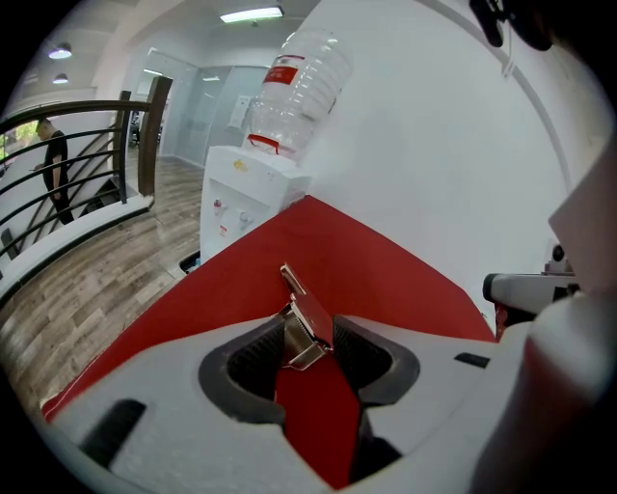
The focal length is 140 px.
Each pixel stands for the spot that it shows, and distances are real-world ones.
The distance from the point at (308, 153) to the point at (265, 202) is three hundred thirty-eight millimetres.
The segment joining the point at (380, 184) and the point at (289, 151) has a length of three hundred eighty-six millimetres.
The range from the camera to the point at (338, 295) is two hundred twelve millimetres.
